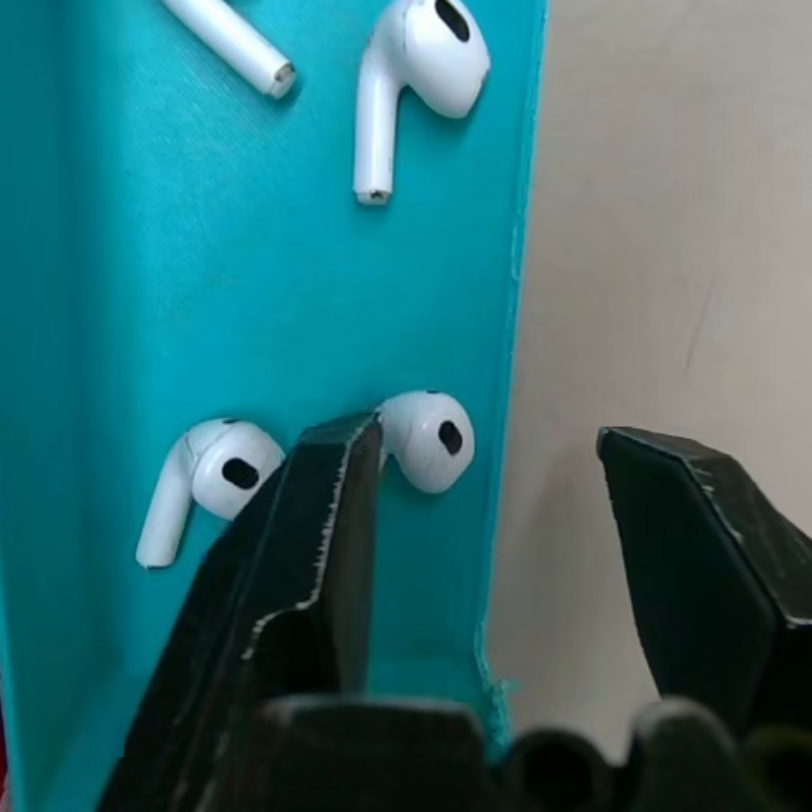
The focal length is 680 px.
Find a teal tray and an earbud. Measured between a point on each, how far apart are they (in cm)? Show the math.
Teal tray: at (110, 298), depth ~ 10.8 cm
Earbud: at (427, 437), depth ~ 11.2 cm
Gap across the image ~ 5.5 cm
Depth gap = 11.2 - 10.8 = 0.4 cm
Distance = sqrt(gap across the image**2 + depth gap**2) = sqrt(5.5**2 + 0.4**2) = 5.5 cm
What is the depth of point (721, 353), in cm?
13.0
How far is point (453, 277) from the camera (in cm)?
11.8
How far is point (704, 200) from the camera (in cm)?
12.3
